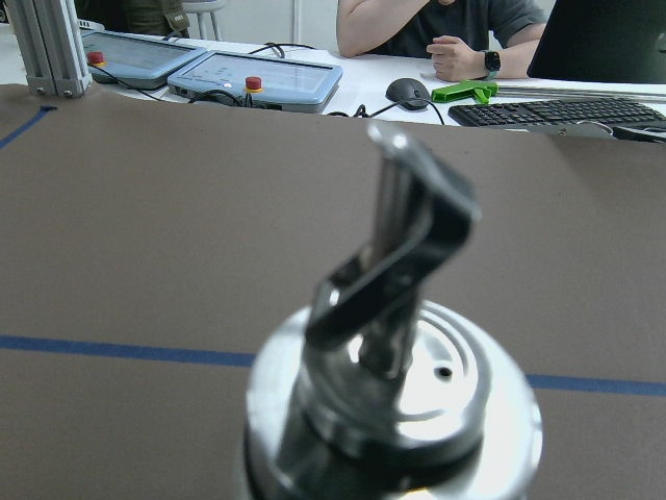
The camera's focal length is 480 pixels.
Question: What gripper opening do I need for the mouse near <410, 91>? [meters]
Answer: Roughly 0.091m.

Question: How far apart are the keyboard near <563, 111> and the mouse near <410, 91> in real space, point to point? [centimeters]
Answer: Roughly 29.8cm.

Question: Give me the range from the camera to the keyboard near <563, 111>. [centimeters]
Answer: Roughly 93.3cm.

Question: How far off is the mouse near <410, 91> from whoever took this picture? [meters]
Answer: Roughly 0.949m.

